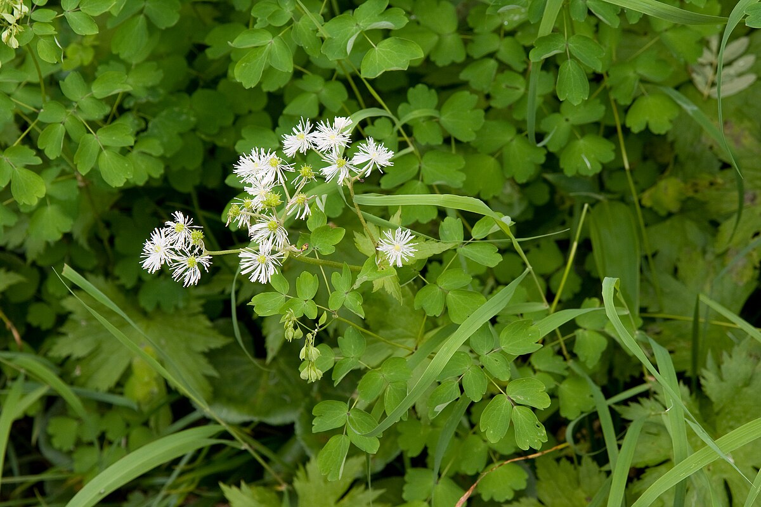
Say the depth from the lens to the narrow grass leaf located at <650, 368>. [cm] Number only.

41.4

